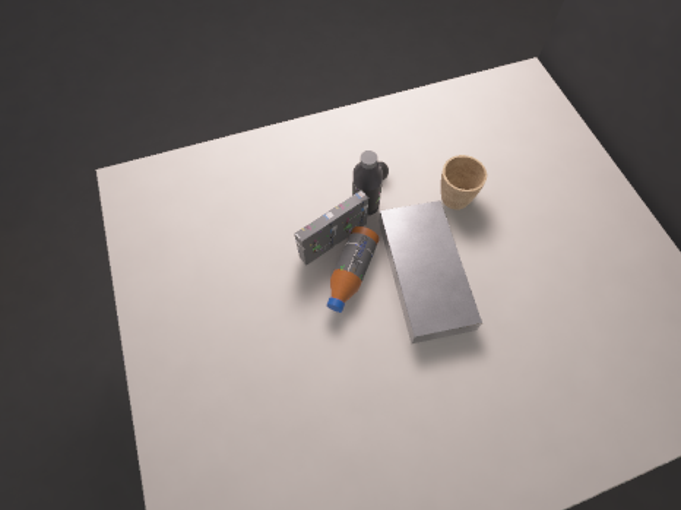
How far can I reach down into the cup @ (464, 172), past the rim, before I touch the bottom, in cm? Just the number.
8

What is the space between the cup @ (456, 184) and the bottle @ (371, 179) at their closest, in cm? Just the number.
11

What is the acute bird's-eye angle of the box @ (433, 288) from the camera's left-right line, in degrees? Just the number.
79

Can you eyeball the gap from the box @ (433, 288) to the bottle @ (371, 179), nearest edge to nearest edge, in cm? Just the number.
2

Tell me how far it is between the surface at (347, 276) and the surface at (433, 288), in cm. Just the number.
15

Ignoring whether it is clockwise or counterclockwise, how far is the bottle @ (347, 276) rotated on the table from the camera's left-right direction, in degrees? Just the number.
68

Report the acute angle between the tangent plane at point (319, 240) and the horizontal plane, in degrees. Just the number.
89

